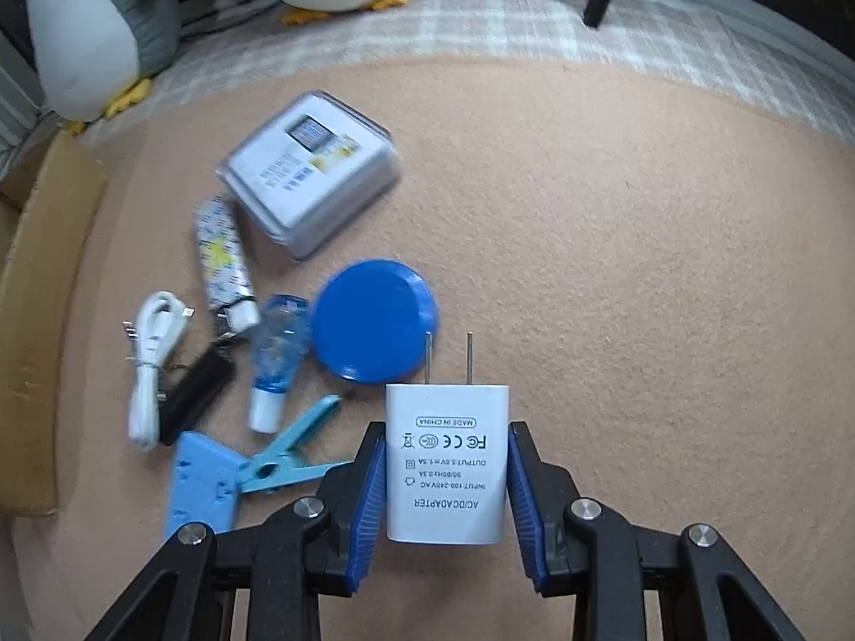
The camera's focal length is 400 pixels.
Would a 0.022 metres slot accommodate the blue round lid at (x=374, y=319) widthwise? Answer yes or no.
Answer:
No
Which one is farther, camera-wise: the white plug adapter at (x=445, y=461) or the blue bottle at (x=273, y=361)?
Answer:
blue bottle
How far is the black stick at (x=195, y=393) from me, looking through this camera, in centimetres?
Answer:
14.5
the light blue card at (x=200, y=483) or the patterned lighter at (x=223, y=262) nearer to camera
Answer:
light blue card
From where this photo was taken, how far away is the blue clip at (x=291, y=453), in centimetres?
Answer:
14.0
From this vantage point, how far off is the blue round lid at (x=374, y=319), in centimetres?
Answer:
14.8
